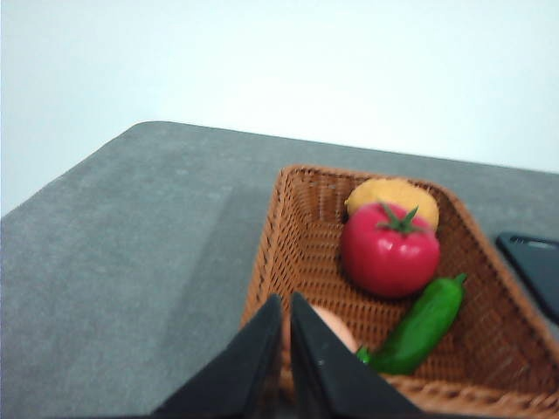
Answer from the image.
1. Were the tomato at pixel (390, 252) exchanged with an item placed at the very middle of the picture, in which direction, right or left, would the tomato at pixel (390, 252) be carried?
left
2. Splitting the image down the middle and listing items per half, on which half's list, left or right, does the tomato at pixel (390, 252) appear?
right
